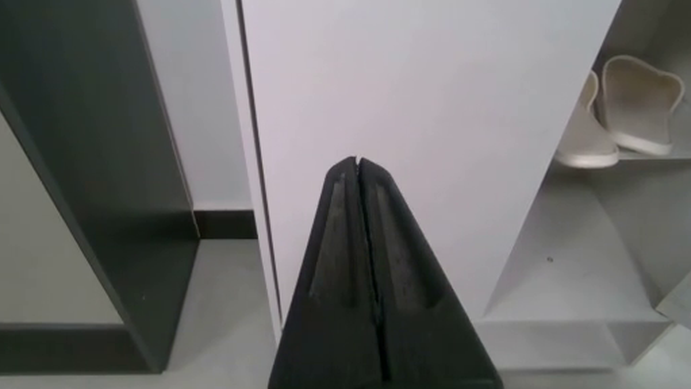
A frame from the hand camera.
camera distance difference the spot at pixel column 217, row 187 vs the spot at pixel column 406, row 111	0.402 m
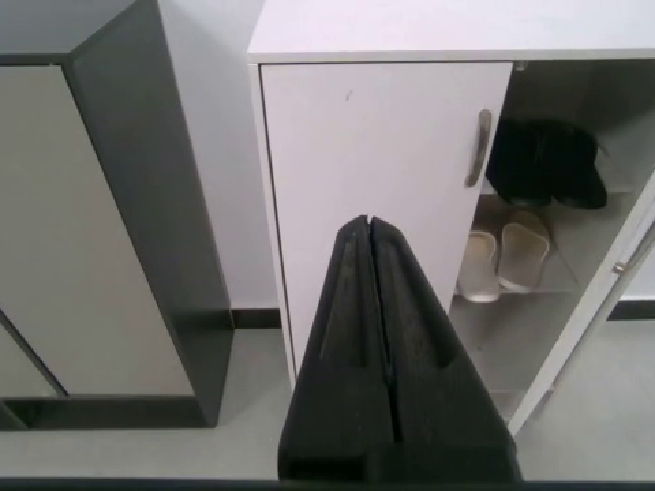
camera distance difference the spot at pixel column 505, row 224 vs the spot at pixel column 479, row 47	0.400 m
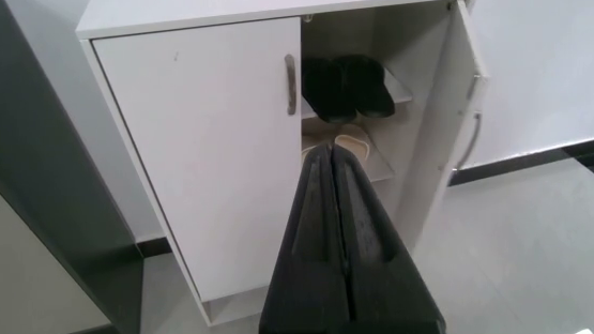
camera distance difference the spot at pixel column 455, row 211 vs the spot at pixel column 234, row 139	0.618 m
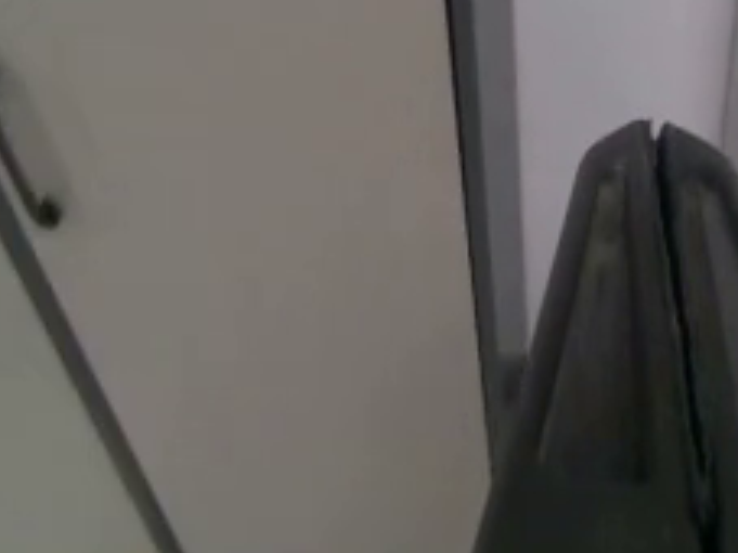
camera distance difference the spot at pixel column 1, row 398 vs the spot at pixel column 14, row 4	0.225 m
